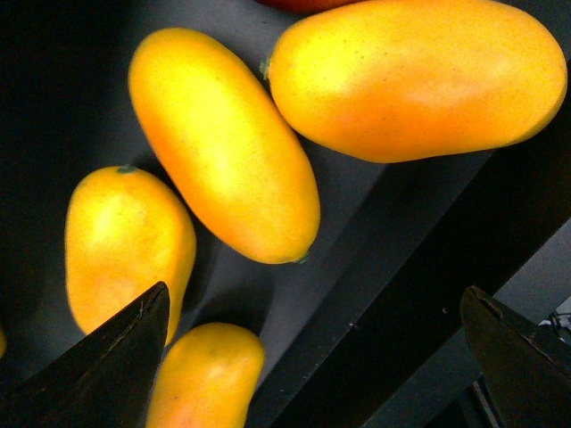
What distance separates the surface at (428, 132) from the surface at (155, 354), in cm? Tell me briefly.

Somewhere around 11.4 centimetres.

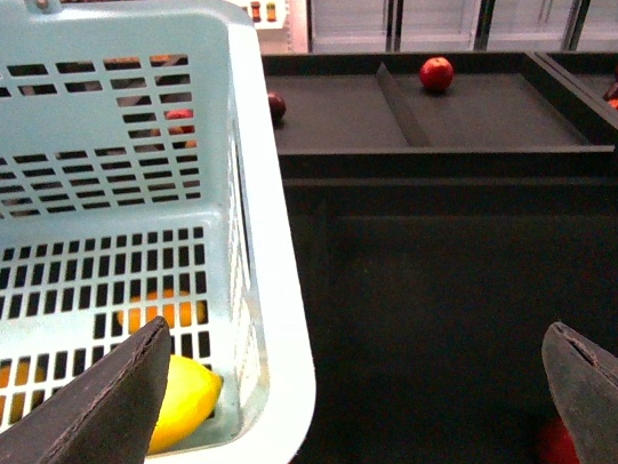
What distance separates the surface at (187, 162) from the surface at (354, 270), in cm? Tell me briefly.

Somewhere around 35.5 centimetres.

